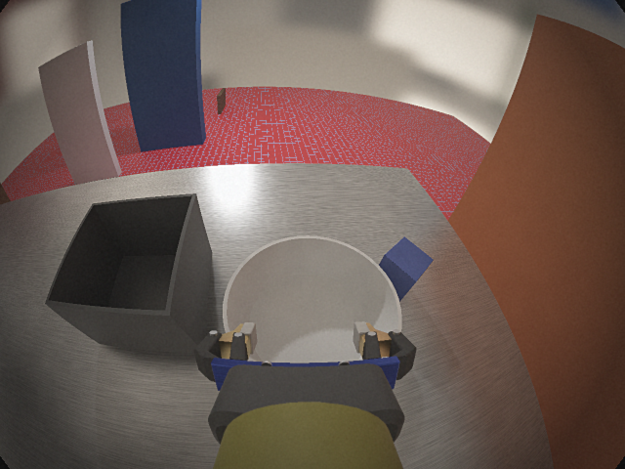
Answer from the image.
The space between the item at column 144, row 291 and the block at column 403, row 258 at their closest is 0.172 m.
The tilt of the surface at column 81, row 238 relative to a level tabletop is 89°.
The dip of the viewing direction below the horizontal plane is 46°.
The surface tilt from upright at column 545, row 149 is 0°.
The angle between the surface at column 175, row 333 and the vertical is 0°.
